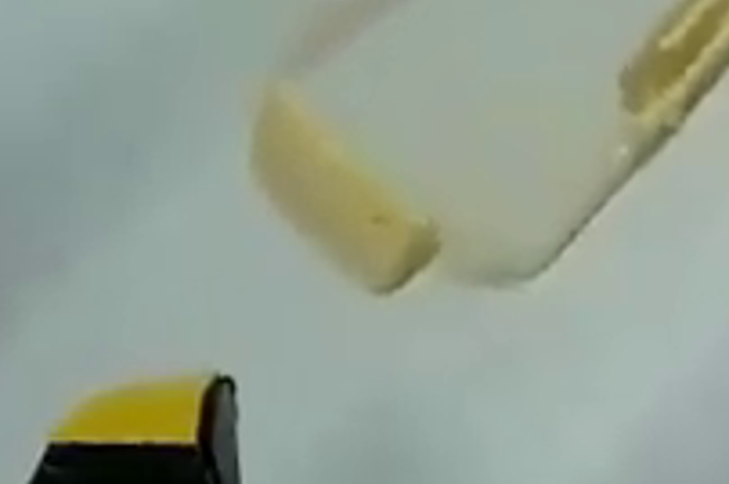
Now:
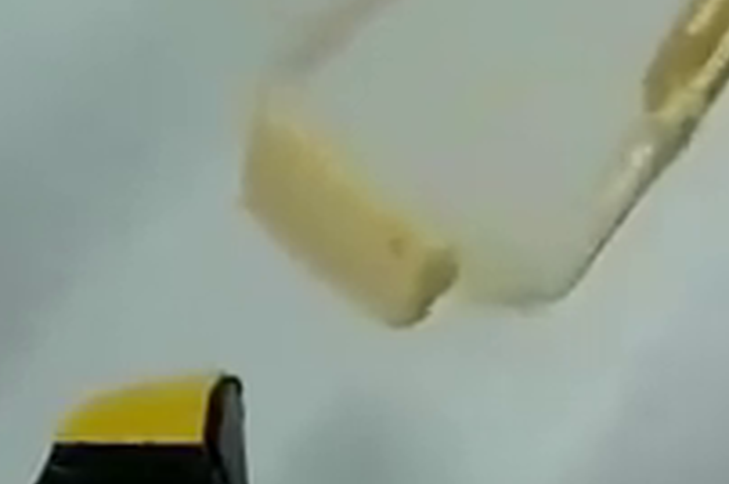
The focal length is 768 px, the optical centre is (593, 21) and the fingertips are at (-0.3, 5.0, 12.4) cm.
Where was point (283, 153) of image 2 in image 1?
[287, 136]
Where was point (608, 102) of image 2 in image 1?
[591, 107]
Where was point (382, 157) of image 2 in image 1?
[379, 144]
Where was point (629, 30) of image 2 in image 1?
[609, 41]
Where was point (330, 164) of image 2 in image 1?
[329, 150]
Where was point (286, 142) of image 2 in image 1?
[291, 126]
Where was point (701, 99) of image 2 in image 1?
[679, 107]
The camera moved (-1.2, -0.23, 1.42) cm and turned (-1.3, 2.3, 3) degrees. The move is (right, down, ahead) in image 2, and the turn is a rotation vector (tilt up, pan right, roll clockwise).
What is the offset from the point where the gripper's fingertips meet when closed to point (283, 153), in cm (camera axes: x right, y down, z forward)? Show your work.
In image 1: (287, 136)
Lens distortion: large, but it mostly cancels out here
Without the rotation = (287, 136) rotated by (1.3, -2.3, -3) degrees = (258, 137)
Disparity in x = 258 - 283 = -25 px
Pixels from centre = 258 - 593 = -335 px
Depth = (focal length · move right - pixels from centre · move ahead) / disparity = (768 · (-1.2) - (-335) · 1.42) / (-25) = (-921.6 - (-475.7)) / (-25) = -445.9 / (-25) = 17.8 cm
Right of the camera ≈ -7.7 cm
Down from the camera ≈ 3.3 cm
Offset = (right, down, depth) - fingertips = (-7.7, 3.3, 17.8) - (-0.3, 5.0, 12.4) = (-7.4, -1.7, 5.4) cm
Between the fingers? no
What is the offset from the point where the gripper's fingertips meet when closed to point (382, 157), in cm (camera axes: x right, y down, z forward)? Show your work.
In image 1: (379, 144)
Lens distortion: small
Without the rotation = (379, 144) rotated by (1.3, -2.3, -3) degrees = (353, 139)
Disparity in x = 353 - 382 = -29 px
Pixels from centre = 353 - 593 = -240 px
Depth = (focal length · move right - pixels from centre · move ahead) / disparity = (768 · (-1.2) - (-240) · 1.42) / (-29) = (-921.6 - (-340.8)) / (-29) = -580.8 / (-29) = 20.0 cm
Right of the camera ≈ -5.7 cm
Down from the camera ≈ 3.7 cm
Offset = (right, down, depth) - fingertips = (-5.7, 3.7, 20.0) - (-0.3, 5.0, 12.4) = (-5.4, -1.3, 7.6) cm
Between the fingers? no
